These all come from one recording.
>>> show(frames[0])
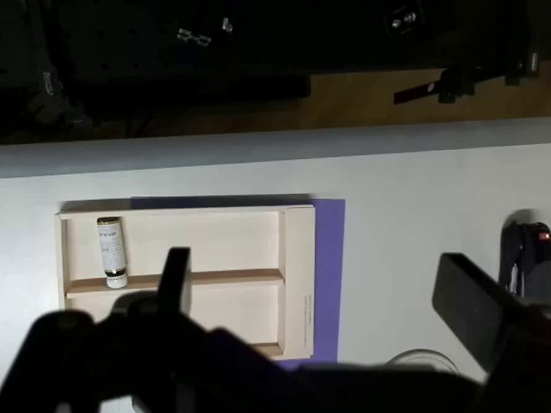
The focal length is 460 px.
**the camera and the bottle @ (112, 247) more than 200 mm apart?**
yes

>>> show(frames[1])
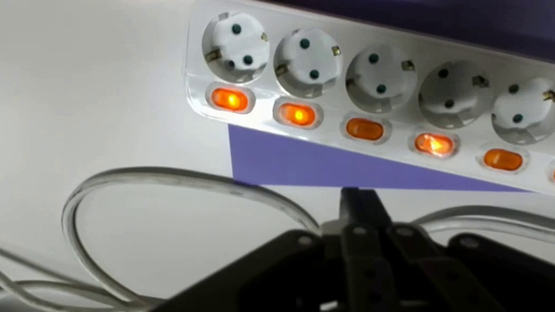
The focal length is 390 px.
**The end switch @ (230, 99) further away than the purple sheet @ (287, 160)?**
no

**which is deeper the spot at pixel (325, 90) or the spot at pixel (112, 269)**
Out of the spot at pixel (325, 90) and the spot at pixel (112, 269), the one further from the camera is the spot at pixel (112, 269).

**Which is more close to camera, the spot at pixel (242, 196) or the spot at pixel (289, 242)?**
Comparing the spot at pixel (242, 196) with the spot at pixel (289, 242), the nearer to the camera is the spot at pixel (289, 242).

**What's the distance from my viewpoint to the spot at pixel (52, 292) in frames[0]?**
From the lens, the spot at pixel (52, 292) in frames[0] is about 464 mm away.

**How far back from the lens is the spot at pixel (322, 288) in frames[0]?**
Looking through the camera, the spot at pixel (322, 288) in frames[0] is about 530 mm away.

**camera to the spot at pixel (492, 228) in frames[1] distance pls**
Along the camera's viewing axis, the spot at pixel (492, 228) in frames[1] is 284 mm out.

